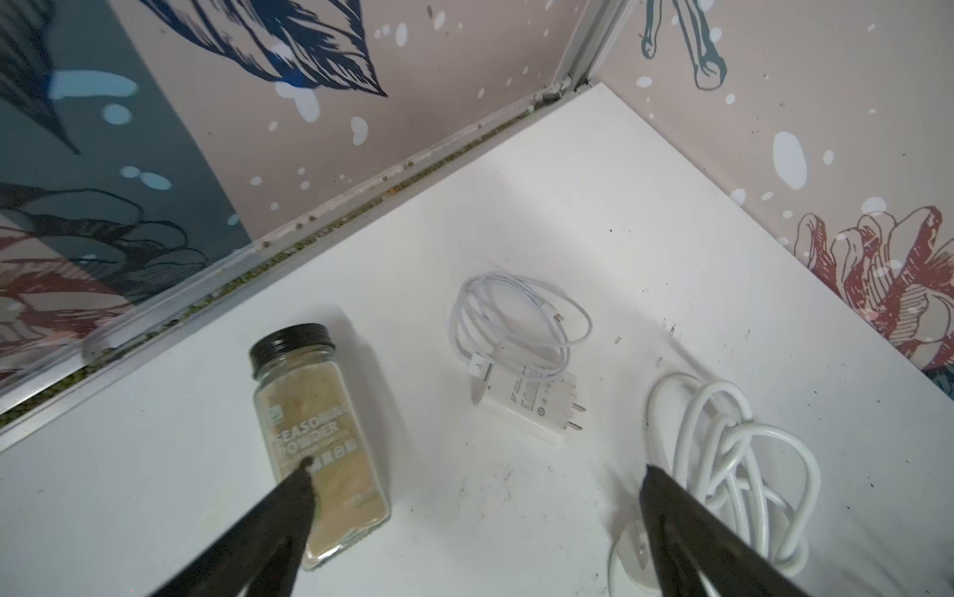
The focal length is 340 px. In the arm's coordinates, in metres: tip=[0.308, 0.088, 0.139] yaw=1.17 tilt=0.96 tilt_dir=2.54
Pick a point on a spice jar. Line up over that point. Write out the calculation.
Spice jar: at (303, 401)
Spot straight below the gripper: (417, 476)
Error right in the picture ≈ -0.065 m
Error up in the picture ≈ 0.032 m
Picture right, in the arm's axes = (cos(yaw), sin(yaw)) = (cos(1.17), sin(1.17)) = (0.390, 0.921)
Picture up, in the arm's axes = (-sin(yaw), cos(yaw)) = (-0.921, 0.390)
Move = error right · picture right + error up · picture up = -0.065 · (0.390, 0.921) + 0.032 · (-0.921, 0.390) = (-0.055, -0.047) m
New position = tip + move = (0.308, 0.088) + (-0.055, -0.047) = (0.253, 0.041) m
Length of the move = √((-0.055)² + (-0.047)²) = 0.072 m
Lined up to begin with (within 0.02 m)? 0.072 ≥ 0.02, so no
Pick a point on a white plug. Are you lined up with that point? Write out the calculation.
White plug: at (534, 403)
Spot straight below the gripper: (417, 476)
Error right in the picture ≈ 0.069 m
Error up in the picture ≈ 0.039 m
Picture right, in the arm's axes = (cos(yaw), sin(yaw)) = (cos(1.17), sin(1.17)) = (0.390, 0.921)
Picture up, in the arm's axes = (-sin(yaw), cos(yaw)) = (-0.921, 0.390)
Move = error right · picture right + error up · picture up = 0.069 · (0.390, 0.921) + 0.039 · (-0.921, 0.390) = (-0.009, 0.079) m
New position = tip + move = (0.308, 0.088) + (-0.009, 0.079) = (0.299, 0.167) m
Length of the move = √((-0.009)² + 0.079²) = 0.080 m
Lined up (within 0.02 m)? 0.080 ≥ 0.02, so no
